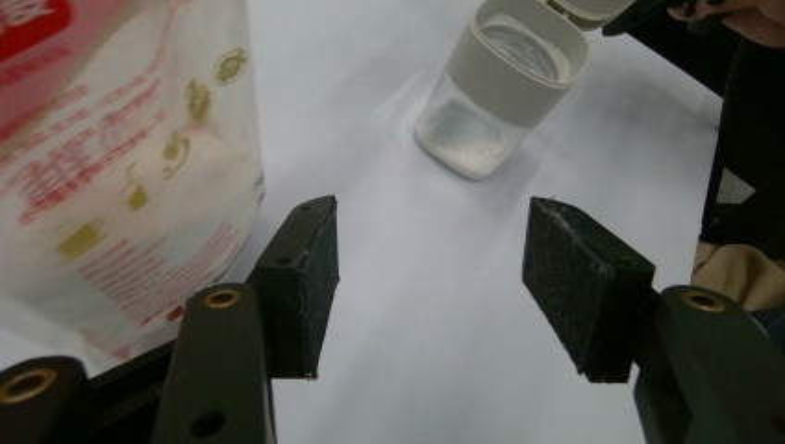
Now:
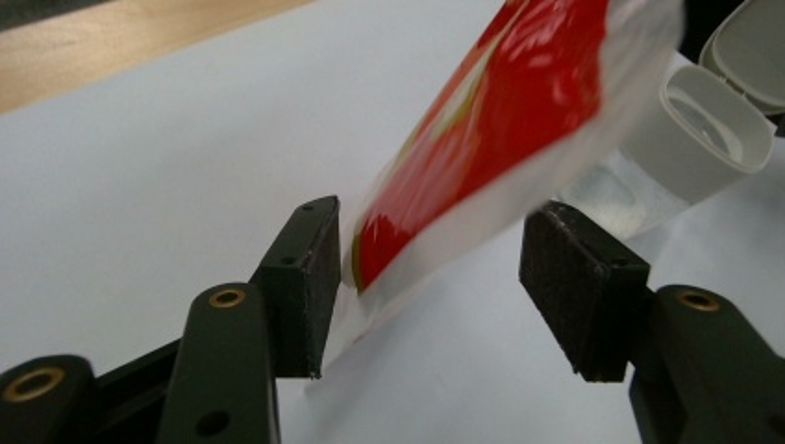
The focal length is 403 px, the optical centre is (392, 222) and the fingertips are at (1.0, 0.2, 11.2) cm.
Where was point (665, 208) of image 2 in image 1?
[512, 136]
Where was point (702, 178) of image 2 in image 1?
[532, 104]
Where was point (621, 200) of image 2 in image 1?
[488, 137]
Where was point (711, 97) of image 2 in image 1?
[536, 18]
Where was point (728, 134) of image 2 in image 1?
[556, 52]
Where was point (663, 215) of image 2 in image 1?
[514, 141]
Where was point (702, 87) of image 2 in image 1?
[526, 10]
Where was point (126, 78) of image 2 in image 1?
out of view
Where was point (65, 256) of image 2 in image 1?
out of view
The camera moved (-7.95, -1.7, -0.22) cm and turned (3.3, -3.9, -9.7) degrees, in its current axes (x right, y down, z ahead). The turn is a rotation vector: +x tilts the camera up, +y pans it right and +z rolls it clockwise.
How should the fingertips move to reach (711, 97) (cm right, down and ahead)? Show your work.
In image 1: (536, 18)
Lens distortion: small
Corrected for the turn = (536, 18) rotated by (-3.3, 3.9, 9.7) degrees = (594, 70)
Parallax in x = 594 - 711 = -117 px
Pixels from centre = 594 - 392 = 202 px
Depth = (focal length * move right - pixels from centre * move ahead) / parallax = (403 * (-7.95) - 202 * (-0.22)) / (-117) = (-3203.85 - (-44.44)) / (-117) = -3159.41 / (-117) = 27.0 cm
Right of the camera ~ 21.6 cm
Down from the camera ~ -8.5 cm
From the fingertips = (right, down, depth) - fingertips = (21.6, -8.5, 27.0) - (1.0, 0.2, 11.2) = (20.6, -8.7, 15.8) cm
If I closed now, would that point be between the fingertips? no
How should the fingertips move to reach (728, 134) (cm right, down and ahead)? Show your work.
In image 1: (556, 52)
Lens distortion: small
Corrected for the turn = (556, 52) rotated by (-3.3, 3.9, 9.7) degrees = (610, 106)
Parallax in x = 610 - 728 = -118 px
Pixels from centre = 610 - 392 = 218 px
Depth = (focal length * move right - pixels from centre * move ahead) / parallax = (403 * (-7.95) - 218 * (-0.22)) / (-118) = (-3203.85 - (-47.96)) / (-118) = -3155.89 / (-118) = 26.7 cm
Right of the camera ~ 22.5 cm
Down from the camera ~ -5.9 cm
From the fingertips = (right, down, depth) - fingertips = (22.5, -5.9, 26.7) - (1.0, 0.2, 11.2) = (21.5, -6.1, 15.5) cm
If I closed now, would that point be between the fingertips? no
